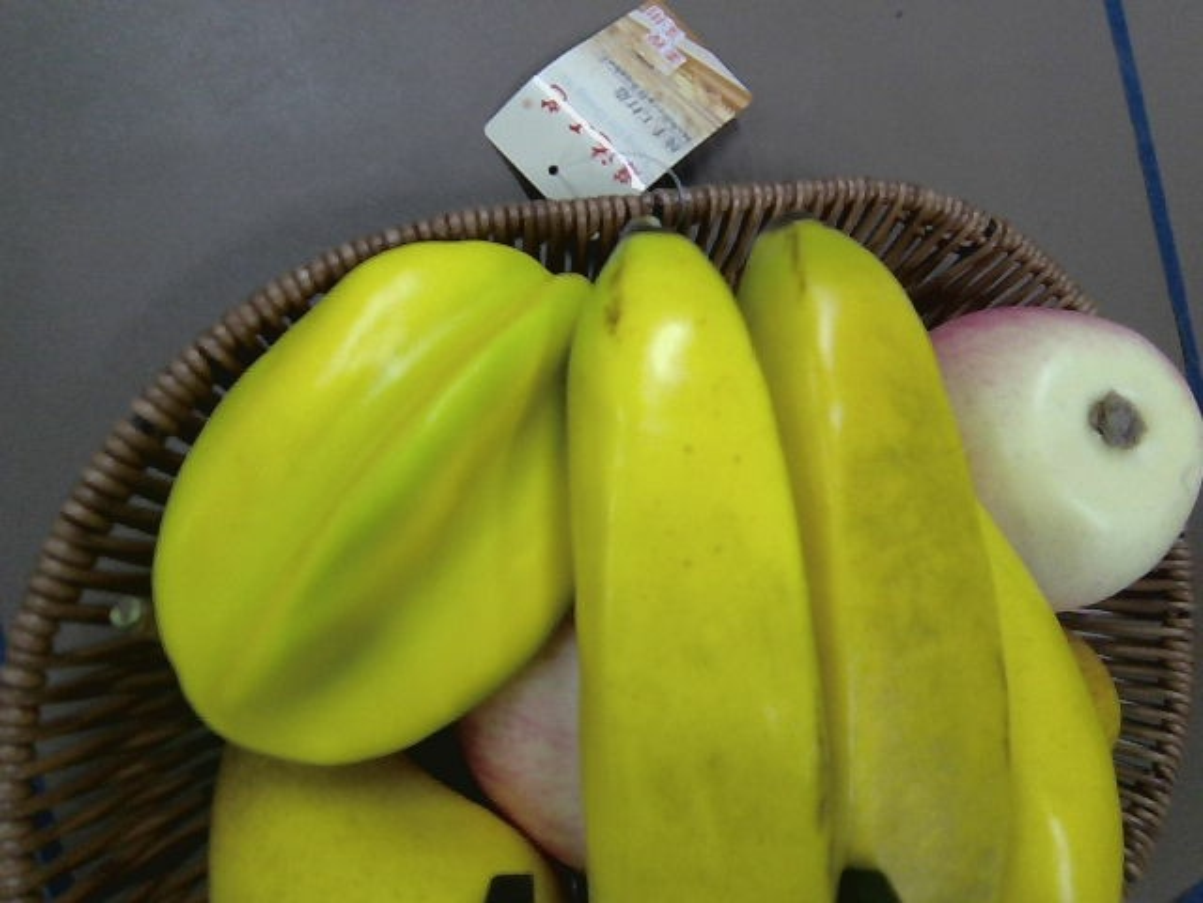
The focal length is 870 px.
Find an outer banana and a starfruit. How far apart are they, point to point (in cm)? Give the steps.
Outer banana: pixel (698, 602), depth ≈ 12.1 cm
Starfruit: pixel (367, 506), depth ≈ 13.8 cm
Offset across the image ≈ 5.2 cm
Depth offset = 13.8 - 12.1 = 1.7 cm
Total distance = √(offset across the image² + depth offset²) = √(5.2² + 1.7²) = 5.5 cm
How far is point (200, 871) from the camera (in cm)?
17.9
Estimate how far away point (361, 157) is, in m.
0.219
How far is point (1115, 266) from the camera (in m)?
0.326
